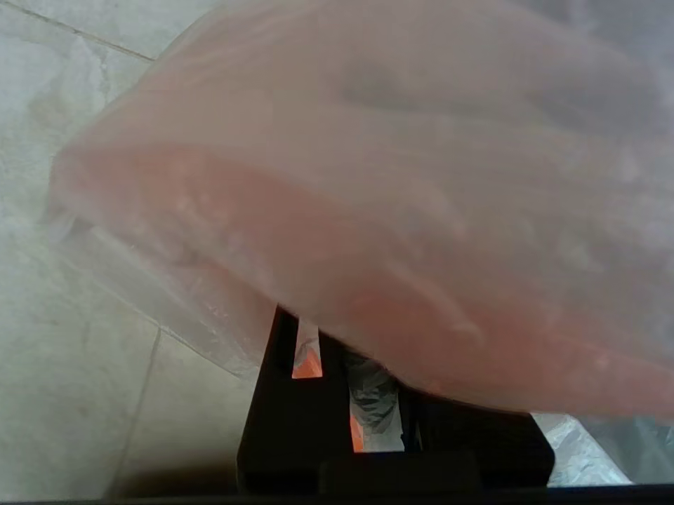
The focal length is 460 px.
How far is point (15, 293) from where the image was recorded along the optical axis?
39.2 cm

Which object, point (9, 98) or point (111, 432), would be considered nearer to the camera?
point (9, 98)

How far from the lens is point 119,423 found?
48.5cm

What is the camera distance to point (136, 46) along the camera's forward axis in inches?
11.49

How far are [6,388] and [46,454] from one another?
0.11m

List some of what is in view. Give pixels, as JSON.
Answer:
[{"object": "new bag", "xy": [430, 211]}]

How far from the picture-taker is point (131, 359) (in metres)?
0.44

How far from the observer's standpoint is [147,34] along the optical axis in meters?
0.29

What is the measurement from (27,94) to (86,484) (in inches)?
18.28

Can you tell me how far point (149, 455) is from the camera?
0.51m

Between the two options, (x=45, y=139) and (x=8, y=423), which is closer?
(x=45, y=139)

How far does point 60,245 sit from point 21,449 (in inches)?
11.86

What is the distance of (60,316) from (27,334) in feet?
0.14

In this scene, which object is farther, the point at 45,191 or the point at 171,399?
the point at 171,399

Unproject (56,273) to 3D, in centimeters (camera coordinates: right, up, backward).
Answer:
(-24.5, -1.8, -38.4)

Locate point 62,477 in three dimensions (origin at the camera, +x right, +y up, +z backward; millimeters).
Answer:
(-330, -270, -524)

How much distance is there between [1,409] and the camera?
0.46m

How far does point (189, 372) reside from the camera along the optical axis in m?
0.45
